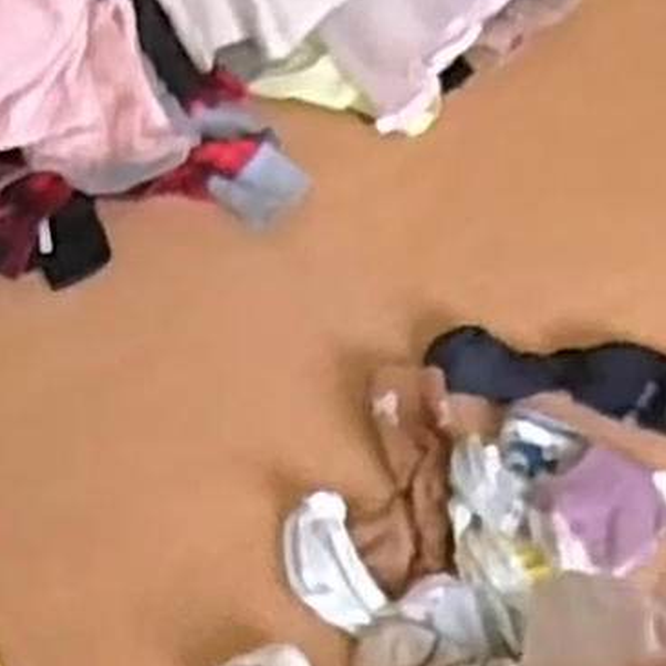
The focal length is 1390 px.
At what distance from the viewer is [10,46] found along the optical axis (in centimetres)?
103.6

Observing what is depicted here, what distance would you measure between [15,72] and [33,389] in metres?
0.236

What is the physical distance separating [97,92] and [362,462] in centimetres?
33.7

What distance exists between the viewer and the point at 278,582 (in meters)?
0.923

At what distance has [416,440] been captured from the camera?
94.2 centimetres

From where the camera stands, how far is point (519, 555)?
892 mm

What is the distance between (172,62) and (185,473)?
308 mm

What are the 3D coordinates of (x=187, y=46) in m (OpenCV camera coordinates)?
(-0.109, -0.212, 1.056)

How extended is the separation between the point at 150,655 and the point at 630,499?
334 mm

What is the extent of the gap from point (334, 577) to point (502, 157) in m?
0.368

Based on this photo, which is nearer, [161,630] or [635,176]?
[161,630]

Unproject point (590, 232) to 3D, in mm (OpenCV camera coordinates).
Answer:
(189, -73, 1054)

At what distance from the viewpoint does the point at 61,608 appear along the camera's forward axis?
922mm

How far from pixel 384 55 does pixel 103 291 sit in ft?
0.915

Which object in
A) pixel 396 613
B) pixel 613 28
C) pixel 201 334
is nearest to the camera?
pixel 396 613

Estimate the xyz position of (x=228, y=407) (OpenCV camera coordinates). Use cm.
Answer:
(-7.5, 5.4, 99.3)

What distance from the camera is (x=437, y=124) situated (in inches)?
43.30

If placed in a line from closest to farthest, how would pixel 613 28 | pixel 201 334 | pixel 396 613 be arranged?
pixel 396 613, pixel 201 334, pixel 613 28

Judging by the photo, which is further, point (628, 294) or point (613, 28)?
point (613, 28)

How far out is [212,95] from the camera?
1.074 meters

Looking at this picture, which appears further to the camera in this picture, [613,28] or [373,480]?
[613,28]

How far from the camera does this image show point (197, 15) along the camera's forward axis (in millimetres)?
1055

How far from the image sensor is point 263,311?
1019 mm
